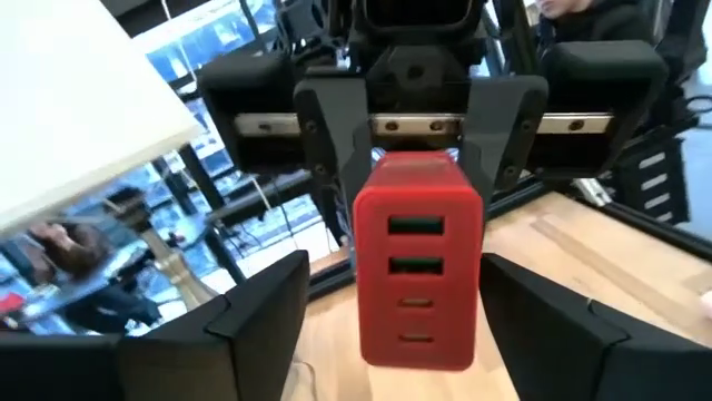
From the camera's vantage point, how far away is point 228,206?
3.739 ft

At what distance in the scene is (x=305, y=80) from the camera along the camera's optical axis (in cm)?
14.5

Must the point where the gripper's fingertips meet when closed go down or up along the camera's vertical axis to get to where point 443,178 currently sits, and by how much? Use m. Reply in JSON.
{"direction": "up", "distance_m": 0.025}

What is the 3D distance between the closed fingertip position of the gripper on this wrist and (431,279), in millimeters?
29

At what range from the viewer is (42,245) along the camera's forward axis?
2.586 m

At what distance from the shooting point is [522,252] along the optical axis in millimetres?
566

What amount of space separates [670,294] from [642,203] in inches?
14.72

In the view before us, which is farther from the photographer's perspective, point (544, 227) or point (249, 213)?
point (249, 213)

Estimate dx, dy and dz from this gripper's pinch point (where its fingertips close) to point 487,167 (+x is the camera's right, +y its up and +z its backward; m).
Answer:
(0.036, 0.032, -0.021)

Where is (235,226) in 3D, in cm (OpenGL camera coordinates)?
(-39.7, -7.1, -115.1)

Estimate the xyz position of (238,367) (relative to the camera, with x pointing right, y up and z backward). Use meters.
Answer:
(-0.021, -0.028, -0.062)

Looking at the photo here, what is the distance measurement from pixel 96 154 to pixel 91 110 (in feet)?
0.160

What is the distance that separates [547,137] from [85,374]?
19.4 centimetres

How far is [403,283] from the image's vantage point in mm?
82

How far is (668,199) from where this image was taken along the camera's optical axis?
692mm

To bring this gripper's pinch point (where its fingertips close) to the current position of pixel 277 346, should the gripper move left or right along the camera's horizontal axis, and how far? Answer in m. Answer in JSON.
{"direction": "left", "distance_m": 0.028}

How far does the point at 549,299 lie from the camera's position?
0.243 feet

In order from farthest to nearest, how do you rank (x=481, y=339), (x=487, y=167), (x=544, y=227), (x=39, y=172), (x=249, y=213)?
(x=249, y=213) > (x=544, y=227) > (x=481, y=339) > (x=39, y=172) > (x=487, y=167)

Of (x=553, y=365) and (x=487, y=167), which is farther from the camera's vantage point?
(x=487, y=167)

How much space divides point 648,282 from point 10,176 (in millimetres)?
668

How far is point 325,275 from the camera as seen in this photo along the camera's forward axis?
740mm

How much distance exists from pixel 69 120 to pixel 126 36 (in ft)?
0.408

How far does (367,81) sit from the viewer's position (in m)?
0.162

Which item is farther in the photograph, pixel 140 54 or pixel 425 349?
pixel 140 54

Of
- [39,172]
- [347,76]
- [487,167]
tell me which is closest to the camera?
[487,167]

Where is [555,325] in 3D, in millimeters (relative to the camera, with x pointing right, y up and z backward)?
(38, -24, -70)

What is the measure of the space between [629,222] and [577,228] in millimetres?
66
